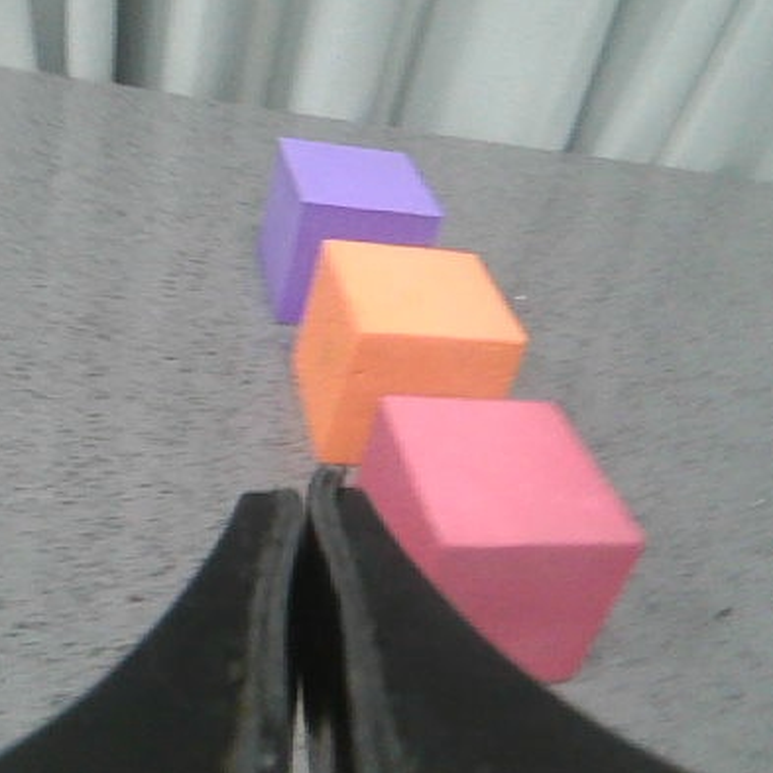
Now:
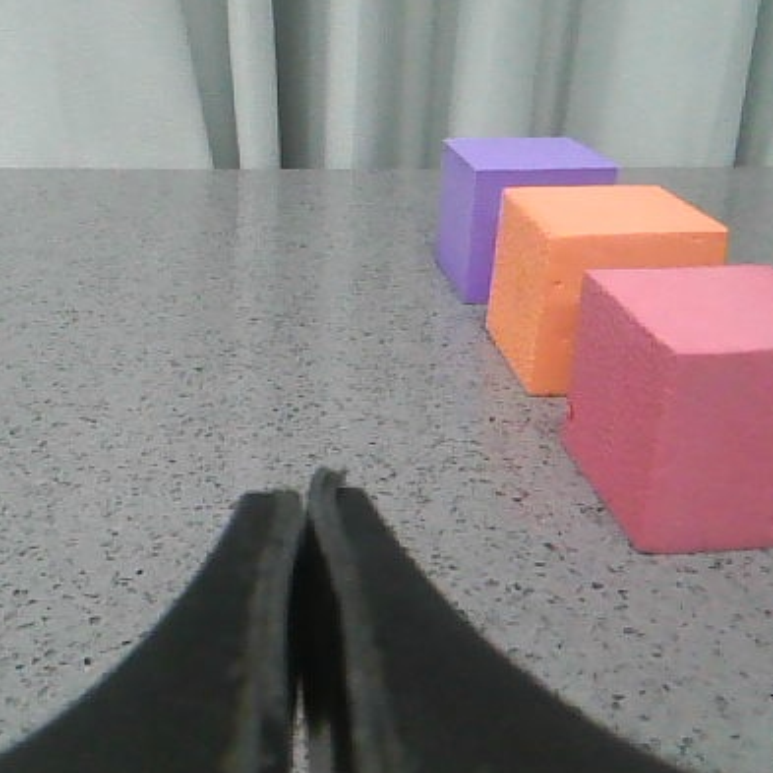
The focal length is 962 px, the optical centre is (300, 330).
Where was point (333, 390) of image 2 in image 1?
[124, 439]
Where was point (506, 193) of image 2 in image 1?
[325, 246]
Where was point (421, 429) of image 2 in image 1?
[206, 505]
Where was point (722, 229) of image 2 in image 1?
[519, 337]
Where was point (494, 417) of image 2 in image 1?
hidden
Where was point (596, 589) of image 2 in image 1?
hidden
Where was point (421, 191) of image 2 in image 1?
[257, 143]
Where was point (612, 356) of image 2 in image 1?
[391, 499]
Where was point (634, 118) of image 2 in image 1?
[480, 88]
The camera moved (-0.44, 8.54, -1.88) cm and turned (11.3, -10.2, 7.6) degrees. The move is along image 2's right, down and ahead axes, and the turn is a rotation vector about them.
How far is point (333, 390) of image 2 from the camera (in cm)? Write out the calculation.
In image 1: (124, 439)
Lens distortion: small
With the camera's turn undone = (124, 439) rotated by (-11.3, 10.2, -7.6) degrees = (323, 647)
Disparity in y = 647 - 390 = 257 px
Pixels from centre = 647 - 330 = 317 px
Depth = (focal length * move down - pixels from centre * move ahead) / disparity = (962 * 8.54 - 317 * (-1.88)) / 257 = (8215.48 - (-595.96)) / 257 = 8811.44 / 257 = 34.3 cm
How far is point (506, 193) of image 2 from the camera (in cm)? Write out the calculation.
In image 1: (325, 246)
Lens distortion: small
With the camera's turn undone = (325, 246) rotated by (-11.3, 10.2, -7.6) degrees = (500, 422)
Disparity in y = 422 - 193 = 229 px
Pixels from centre = 422 - 330 = 92 px
Depth = (focal length * move down - pixels from centre * move ahead) / disparity = (962 * 8.54 - 92 * (-1.88)) / 229 = (8215.48 - (-172.96)) / 229 = 8388.44 / 229 = 36.6 cm
